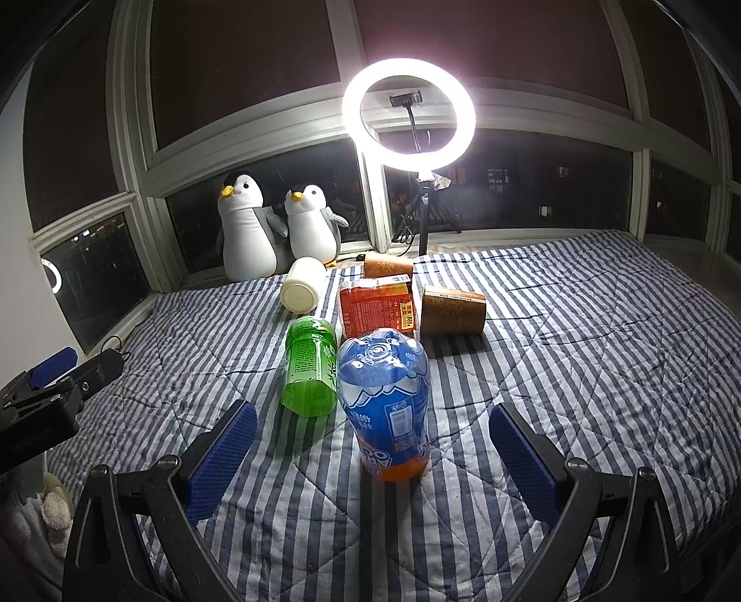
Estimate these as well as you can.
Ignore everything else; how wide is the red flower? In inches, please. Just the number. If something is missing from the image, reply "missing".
missing
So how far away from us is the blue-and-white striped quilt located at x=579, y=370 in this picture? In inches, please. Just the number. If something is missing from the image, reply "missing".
11.4
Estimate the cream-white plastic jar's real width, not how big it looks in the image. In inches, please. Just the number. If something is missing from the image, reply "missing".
2.8
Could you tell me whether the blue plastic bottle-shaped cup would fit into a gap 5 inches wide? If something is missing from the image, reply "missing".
Yes.
